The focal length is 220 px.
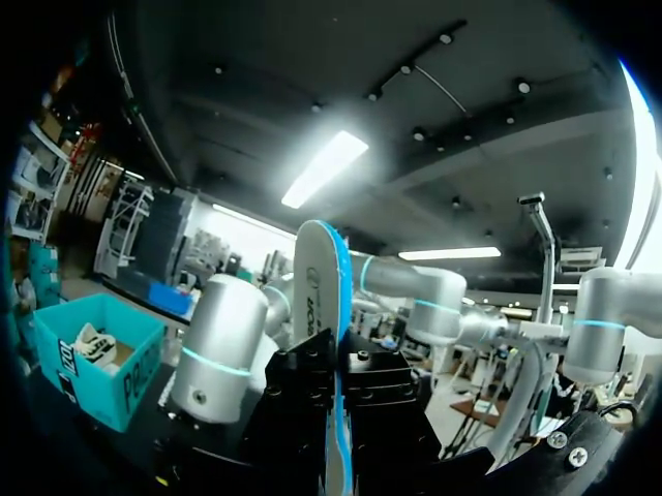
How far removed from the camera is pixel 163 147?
2.854 metres

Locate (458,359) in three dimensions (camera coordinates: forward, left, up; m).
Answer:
(3.853, -2.663, -2.300)

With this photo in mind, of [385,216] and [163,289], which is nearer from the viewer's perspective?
[163,289]

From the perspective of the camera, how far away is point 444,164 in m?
1.945

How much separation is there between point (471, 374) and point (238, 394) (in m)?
4.810

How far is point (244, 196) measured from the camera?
433.6cm

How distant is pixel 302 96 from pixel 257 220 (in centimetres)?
327.6

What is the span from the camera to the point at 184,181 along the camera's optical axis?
13.036 ft

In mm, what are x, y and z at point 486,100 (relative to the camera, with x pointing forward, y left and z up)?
(1219, -1319, 1354)

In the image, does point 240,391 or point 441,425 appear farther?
point 441,425

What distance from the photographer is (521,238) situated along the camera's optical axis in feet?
9.463

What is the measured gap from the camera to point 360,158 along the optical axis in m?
2.577

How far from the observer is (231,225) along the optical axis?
4.592m

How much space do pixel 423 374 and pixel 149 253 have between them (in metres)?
2.745

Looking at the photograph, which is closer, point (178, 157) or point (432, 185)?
point (432, 185)

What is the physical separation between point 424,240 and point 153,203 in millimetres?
4325

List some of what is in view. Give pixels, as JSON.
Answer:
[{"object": "insole", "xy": [316, 300]}]

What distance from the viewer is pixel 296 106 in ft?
6.432
